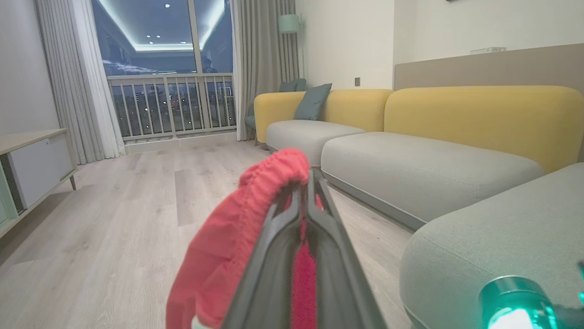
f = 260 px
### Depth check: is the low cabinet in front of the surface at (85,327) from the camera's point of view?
No.

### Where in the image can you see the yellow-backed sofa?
(484,116)

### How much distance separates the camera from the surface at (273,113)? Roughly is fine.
3.2 m.

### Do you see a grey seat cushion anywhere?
Yes.

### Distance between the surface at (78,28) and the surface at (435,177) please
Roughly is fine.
3.8 m.

